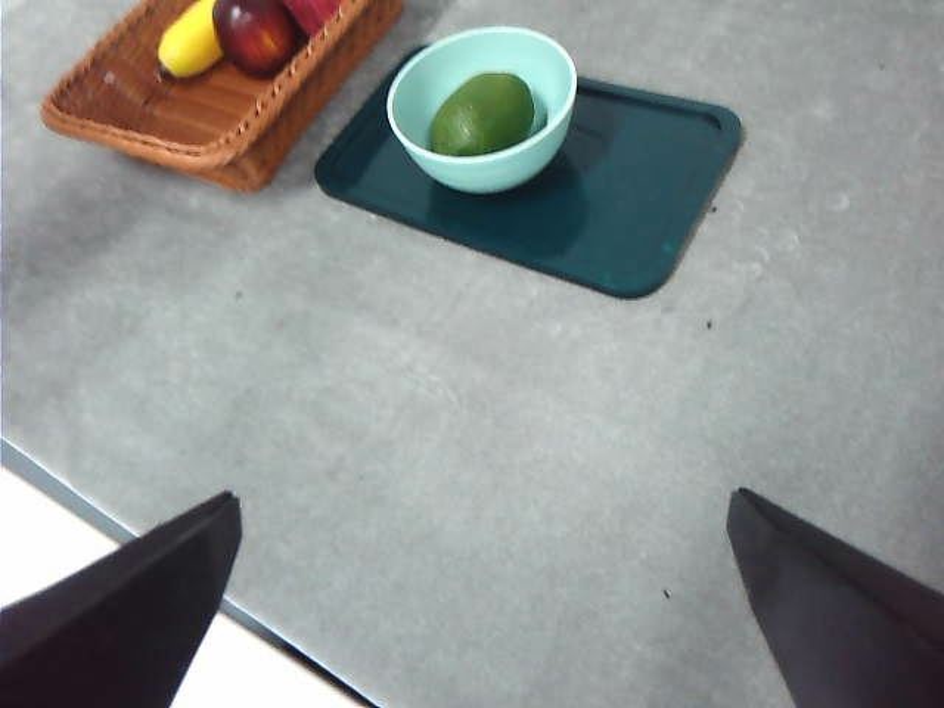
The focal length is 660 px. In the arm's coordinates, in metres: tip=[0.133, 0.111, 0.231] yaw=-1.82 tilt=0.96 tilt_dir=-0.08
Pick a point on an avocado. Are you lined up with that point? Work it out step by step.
Avocado: pixel (481, 115)
Spot straight below the gripper: (592, 671)
Gap right in the image ≈ -0.038 m
Gap up in the image ≈ 0.305 m
Image right, in the arm's axes = (cos(yaw), sin(yaw)) = (cos(-1.82), sin(-1.82)) = (-0.247, -0.969)
Image up, in the arm's axes = (-sin(yaw), cos(yaw)) = (0.969, -0.247)
Move = gap right × image right + gap up × image up = -0.038 × (-0.247, -0.969) + 0.305 × (0.969, -0.247) = (0.305, -0.039) m
Goal = tip + move = (0.133, 0.111) + (0.305, -0.039) = (0.438, 0.072) m
Distance to move = √(0.305² + (-0.039)²) = 0.307 m
Lined up (within 0.02 m)? 0.307 ≥ 0.02, so no
